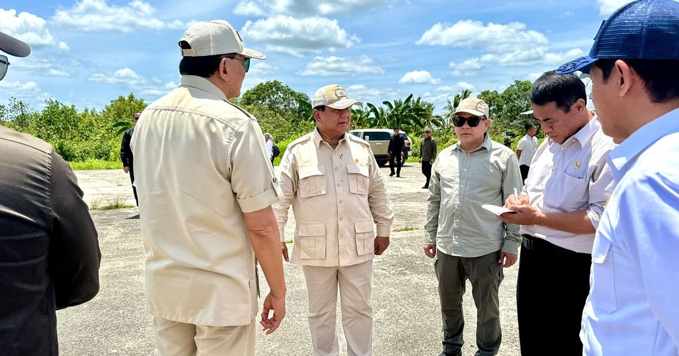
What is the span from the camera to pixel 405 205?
9.69 metres

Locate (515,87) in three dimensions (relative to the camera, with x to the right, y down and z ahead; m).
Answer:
(23.10, -11.94, 58.25)

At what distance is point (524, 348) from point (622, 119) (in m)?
1.90

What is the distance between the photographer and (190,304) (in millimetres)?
1938

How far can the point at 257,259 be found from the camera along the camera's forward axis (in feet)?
6.75

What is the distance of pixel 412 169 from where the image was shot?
18.7 metres

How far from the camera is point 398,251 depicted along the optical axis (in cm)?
607

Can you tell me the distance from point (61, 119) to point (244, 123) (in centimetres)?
3444

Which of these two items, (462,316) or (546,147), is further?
(462,316)

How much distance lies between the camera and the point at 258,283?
2182 millimetres

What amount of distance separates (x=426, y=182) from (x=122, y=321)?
10.4 metres

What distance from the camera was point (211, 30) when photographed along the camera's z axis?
2.01 m

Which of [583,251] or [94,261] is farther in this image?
[583,251]

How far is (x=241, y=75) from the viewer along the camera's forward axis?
2.19 metres

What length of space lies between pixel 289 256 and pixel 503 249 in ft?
12.1

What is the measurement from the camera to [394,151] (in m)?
15.7

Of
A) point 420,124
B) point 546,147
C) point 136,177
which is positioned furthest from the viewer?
point 420,124

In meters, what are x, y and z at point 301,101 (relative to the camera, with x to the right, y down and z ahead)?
(-2.82, -5.70, 33.16)

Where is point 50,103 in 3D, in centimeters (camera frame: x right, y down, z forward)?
(-2061, -535, 3161)

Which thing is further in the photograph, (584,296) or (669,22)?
(584,296)

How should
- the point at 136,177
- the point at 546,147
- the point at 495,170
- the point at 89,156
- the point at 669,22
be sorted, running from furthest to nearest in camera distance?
the point at 89,156, the point at 495,170, the point at 546,147, the point at 136,177, the point at 669,22

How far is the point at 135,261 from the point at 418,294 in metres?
3.60

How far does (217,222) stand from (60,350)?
2441 millimetres
